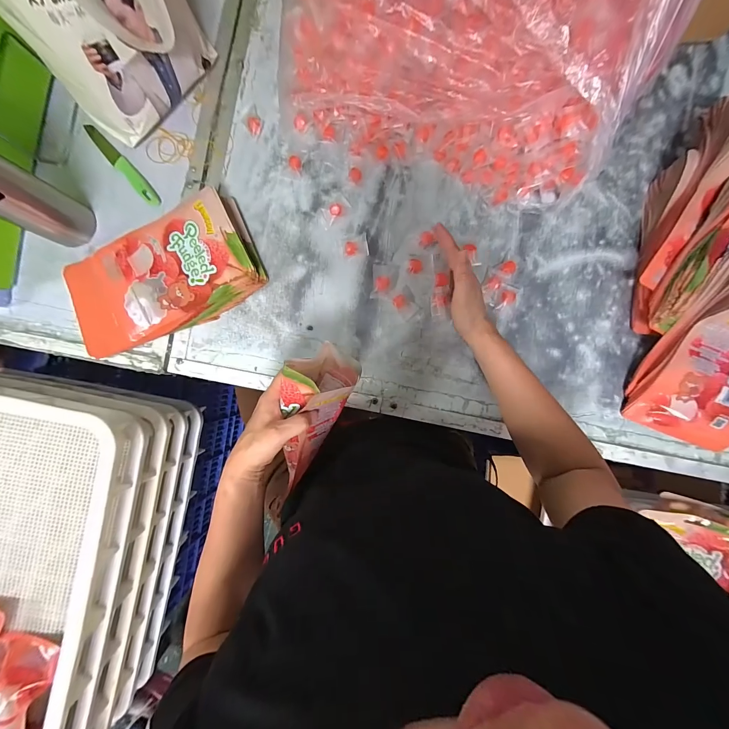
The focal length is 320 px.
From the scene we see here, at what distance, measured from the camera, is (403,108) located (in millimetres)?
465

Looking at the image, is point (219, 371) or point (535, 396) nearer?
point (535, 396)

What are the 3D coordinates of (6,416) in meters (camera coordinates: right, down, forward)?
(-0.552, 0.080, 0.487)

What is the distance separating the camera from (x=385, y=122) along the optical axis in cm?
50.3

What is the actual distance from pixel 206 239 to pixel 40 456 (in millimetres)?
429

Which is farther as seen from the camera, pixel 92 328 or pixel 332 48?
pixel 92 328

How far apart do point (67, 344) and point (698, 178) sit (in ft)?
3.23

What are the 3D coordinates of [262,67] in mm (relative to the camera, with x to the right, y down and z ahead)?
(-171, -498, 530)

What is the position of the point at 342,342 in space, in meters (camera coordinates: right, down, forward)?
(-0.037, -0.037, 0.519)

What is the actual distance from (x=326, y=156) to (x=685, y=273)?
0.56 metres

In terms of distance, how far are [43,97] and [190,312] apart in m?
0.44

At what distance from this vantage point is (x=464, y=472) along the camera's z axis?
1.555 feet

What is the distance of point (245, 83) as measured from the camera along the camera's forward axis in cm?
53.1

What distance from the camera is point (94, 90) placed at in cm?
44.7

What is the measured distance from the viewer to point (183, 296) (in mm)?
495

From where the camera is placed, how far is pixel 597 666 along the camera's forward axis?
31.5 centimetres

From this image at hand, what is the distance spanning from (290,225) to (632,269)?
55.5 cm

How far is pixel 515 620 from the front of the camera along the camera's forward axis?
381 millimetres

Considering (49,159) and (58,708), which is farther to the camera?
(49,159)

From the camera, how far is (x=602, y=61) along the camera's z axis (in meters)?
0.38

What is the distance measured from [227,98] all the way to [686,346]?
0.80m
